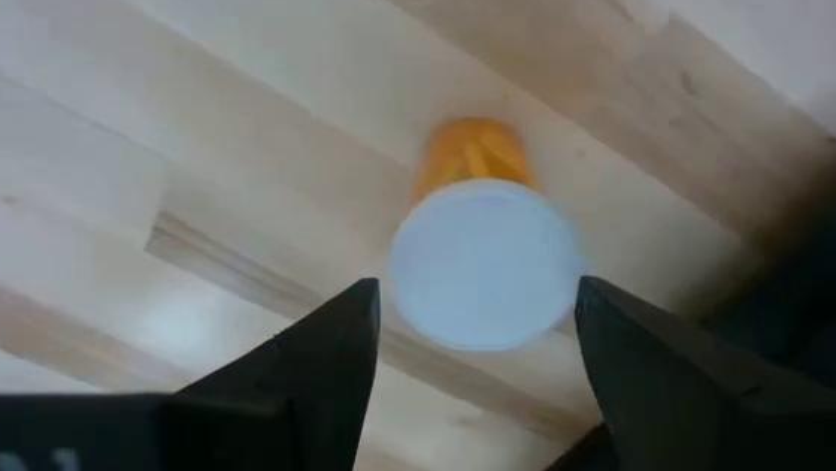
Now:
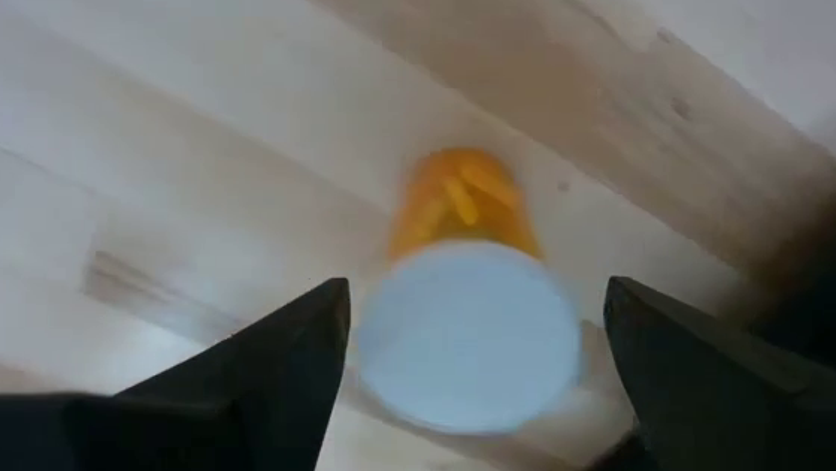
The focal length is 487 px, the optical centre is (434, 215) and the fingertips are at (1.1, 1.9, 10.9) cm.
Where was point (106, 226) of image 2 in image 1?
[171, 188]
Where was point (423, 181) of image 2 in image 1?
[444, 144]
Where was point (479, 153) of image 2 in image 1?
[498, 123]
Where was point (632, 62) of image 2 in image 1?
[646, 43]
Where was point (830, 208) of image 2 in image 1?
[821, 177]
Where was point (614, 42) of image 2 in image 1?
[631, 26]
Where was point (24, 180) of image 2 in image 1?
[100, 144]
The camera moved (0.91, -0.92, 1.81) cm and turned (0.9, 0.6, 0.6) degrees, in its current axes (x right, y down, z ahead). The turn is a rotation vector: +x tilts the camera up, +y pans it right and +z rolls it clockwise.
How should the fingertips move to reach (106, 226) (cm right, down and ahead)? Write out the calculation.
In image 1: (171, 188)
Lens distortion: small
With the camera's turn undone = (171, 188) rotated by (-0.9, -0.6, -0.6) degrees = (164, 198)
Parallax in x = 164 - 106 = 58 px
Pixels from centre = 164 - 434 = -270 px
Depth = (focal length * move right - pixels from centre * move ahead) / parallax = (487 * 0.91 - (-270) * 1.81) / 58 = (443.17 - (-488.7)) / 58 = 931.87 / 58 = 16.1 cm
Right of the camera: about -11.0 cm
Down from the camera: about 0.4 cm
From the fingertips = (right, down, depth) - fingertips = (-11.0, 0.4, 16.1) - (1.1, 1.9, 10.9) = (-12.1, -1.5, 5.2) cm
If I closed now, would that point be between the fingertips? no
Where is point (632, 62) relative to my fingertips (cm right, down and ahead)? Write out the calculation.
In image 1: (646, 43)
Lens distortion: small
With the camera's turn undone = (646, 43) rotated by (-0.9, -0.6, -0.6) degrees = (637, 50)
Parallax in y = 50 - 62 = -12 px
Pixels from centre = 50 - 215 = -165 px
Depth = (focal length * move down - pixels from centre * move ahead) / parallax = (487 * (-0.92) - (-165) * 1.81) / (-12) = (-448.04 - (-298.65)) / (-12) = -149.39 / (-12) = 12.4 cm
Right of the camera = (x - centre x) * depth / focal length = (632 - 434) * 12.4 / 487 = 5.0 cm
Down from the camera = (y - centre y) * depth / focal length = (62 - 215) * 12.4 / 487 = -3.9 cm
From the fingertips = (right, down, depth) - fingertips = (5.0, -3.9, 12.4) - (1.1, 1.9, 10.9) = (3.9, -5.8, 1.5) cm
If I closed now, would that point be between the fingertips? no
